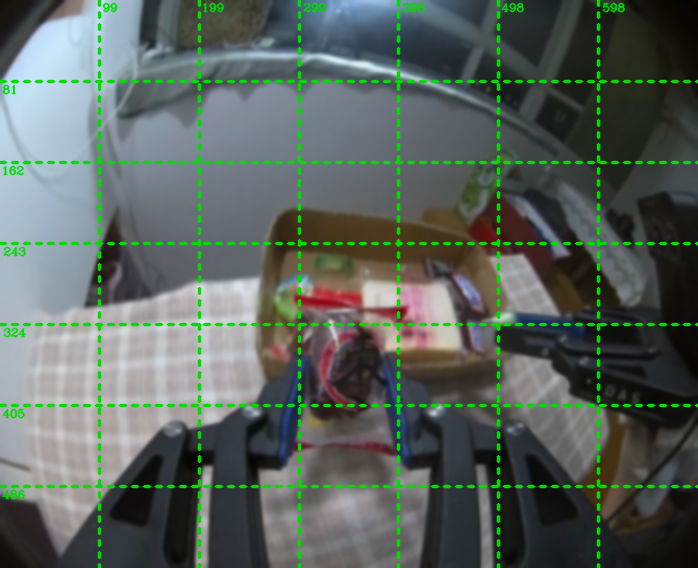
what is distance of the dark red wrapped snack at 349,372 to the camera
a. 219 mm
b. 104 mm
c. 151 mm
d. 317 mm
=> b
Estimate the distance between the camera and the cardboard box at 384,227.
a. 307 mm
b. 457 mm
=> a
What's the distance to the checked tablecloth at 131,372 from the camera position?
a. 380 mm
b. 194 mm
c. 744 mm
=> b
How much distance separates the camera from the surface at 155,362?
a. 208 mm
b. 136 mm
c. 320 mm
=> a
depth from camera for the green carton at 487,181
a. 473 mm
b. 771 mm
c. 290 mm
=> b
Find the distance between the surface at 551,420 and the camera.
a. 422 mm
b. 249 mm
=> b
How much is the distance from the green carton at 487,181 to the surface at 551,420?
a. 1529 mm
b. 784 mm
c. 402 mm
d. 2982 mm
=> b
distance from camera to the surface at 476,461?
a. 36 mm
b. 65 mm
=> b
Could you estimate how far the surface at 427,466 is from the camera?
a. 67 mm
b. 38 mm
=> a
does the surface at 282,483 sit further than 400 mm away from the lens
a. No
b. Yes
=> a
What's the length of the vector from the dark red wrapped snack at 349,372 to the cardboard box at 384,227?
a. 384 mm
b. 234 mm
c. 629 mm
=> b
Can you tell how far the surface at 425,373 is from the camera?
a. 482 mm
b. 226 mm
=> b
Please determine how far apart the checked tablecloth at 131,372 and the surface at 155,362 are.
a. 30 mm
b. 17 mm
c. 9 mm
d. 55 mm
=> a
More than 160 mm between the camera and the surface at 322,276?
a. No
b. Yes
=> b
